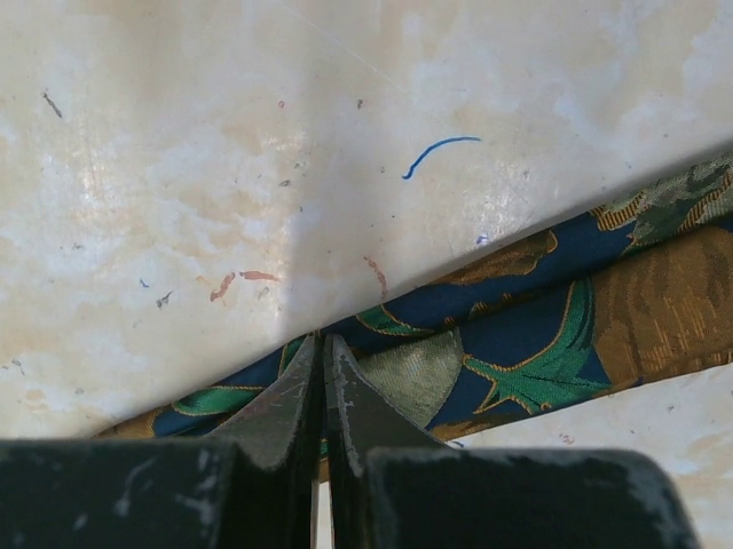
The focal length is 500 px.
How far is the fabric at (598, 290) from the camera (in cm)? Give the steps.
Actual span ~ 4.9 cm
Endpoints: (569, 220), (637, 385)
Span in pixels = sqrt((637 - 569)**2 + (385 - 220)**2) = 178 px
Distance from the camera = focal length * actual span / span in pixels = 500 * 4.9 / 178 = 13.8 cm
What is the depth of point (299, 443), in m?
0.075
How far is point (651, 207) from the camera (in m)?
0.126
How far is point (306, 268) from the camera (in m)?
0.144
